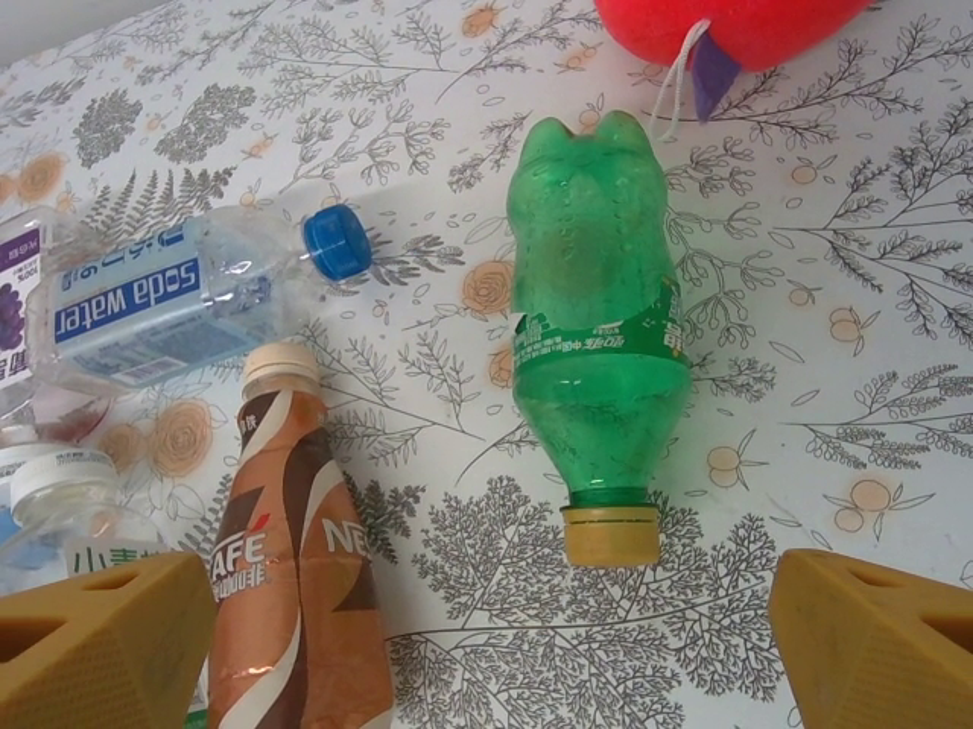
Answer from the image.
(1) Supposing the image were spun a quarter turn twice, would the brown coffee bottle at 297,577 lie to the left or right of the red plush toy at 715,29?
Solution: Right.
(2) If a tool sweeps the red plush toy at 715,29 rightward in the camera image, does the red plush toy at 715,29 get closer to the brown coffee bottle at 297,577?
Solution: No.
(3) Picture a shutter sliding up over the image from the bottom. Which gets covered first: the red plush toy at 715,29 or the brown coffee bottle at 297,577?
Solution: The brown coffee bottle.
